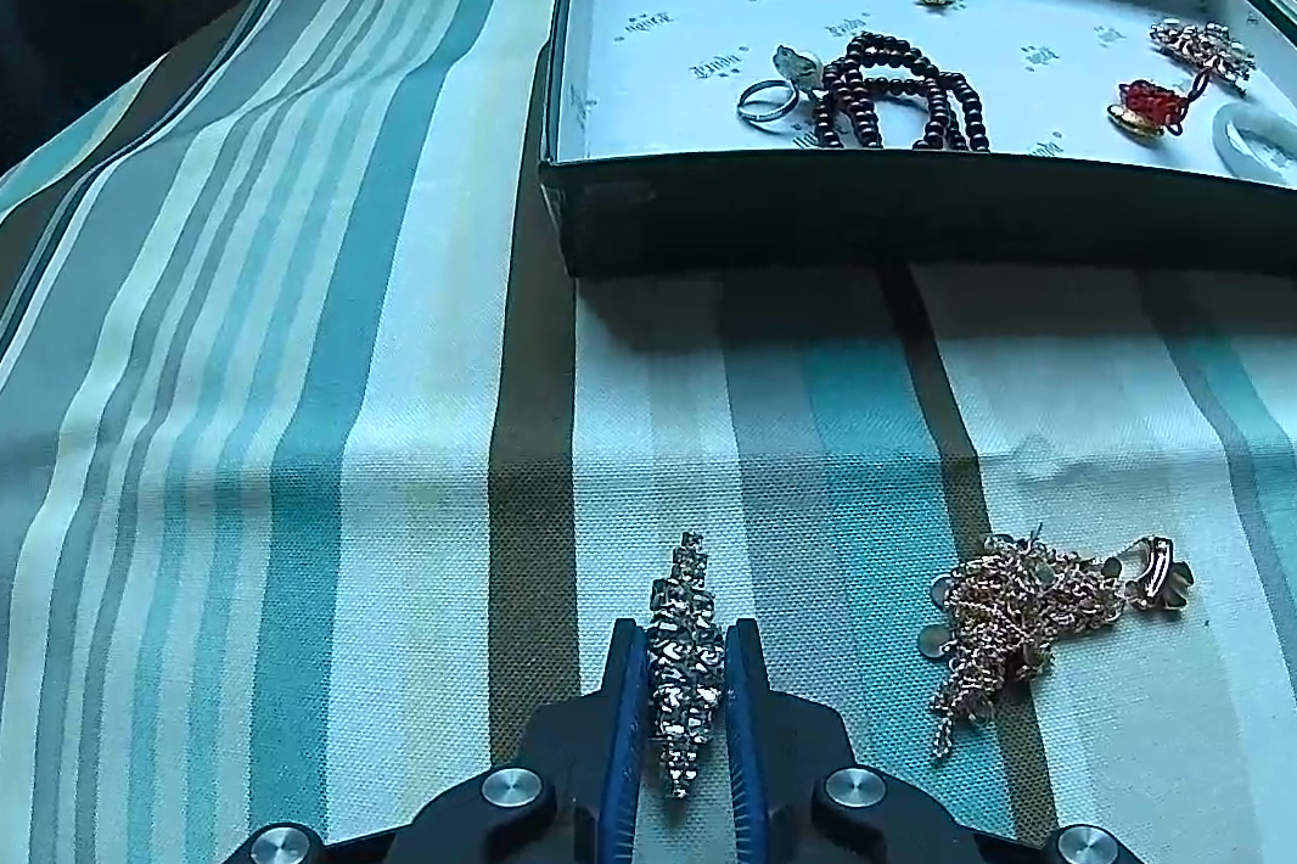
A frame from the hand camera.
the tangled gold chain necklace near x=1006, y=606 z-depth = 12 cm
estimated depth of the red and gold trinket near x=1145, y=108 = 20 cm
